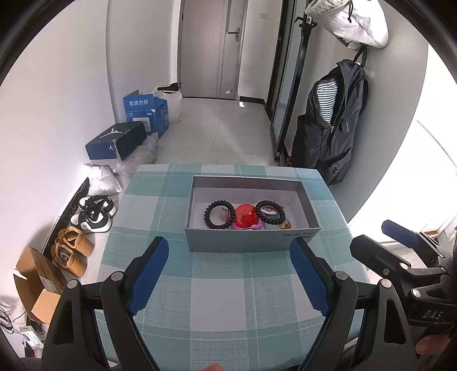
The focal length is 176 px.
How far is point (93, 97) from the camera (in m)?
0.697
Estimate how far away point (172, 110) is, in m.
1.369
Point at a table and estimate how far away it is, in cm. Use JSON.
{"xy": [217, 300], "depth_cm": 19.8}
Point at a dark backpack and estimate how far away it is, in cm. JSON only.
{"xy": [334, 128], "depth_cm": 42.0}
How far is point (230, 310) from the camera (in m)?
0.189
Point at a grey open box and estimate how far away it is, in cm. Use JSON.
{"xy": [251, 241], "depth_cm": 21.9}
